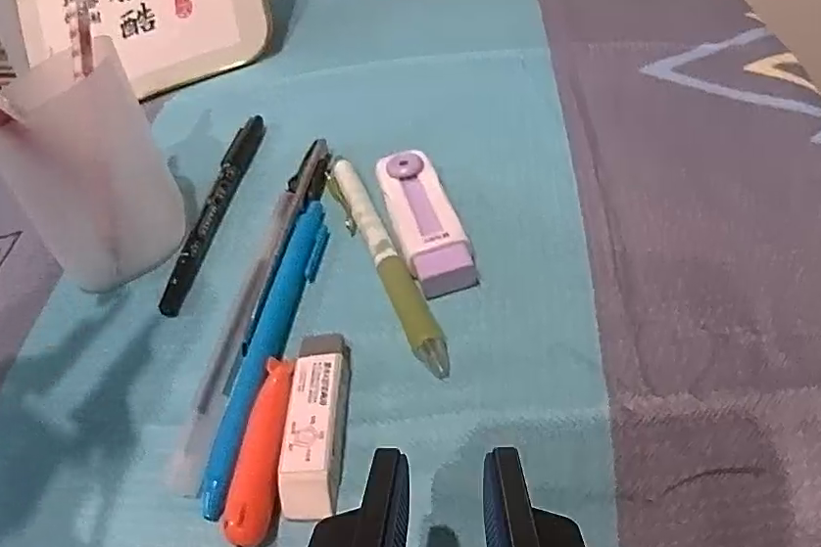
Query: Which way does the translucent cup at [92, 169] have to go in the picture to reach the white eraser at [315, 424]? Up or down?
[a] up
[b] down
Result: b
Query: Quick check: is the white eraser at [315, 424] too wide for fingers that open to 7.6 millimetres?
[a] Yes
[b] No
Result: a
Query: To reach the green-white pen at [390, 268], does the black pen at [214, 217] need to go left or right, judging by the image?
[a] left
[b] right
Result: b
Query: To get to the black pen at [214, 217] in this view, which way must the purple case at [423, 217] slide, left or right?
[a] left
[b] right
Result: a
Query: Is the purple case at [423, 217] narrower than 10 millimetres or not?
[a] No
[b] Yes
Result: a
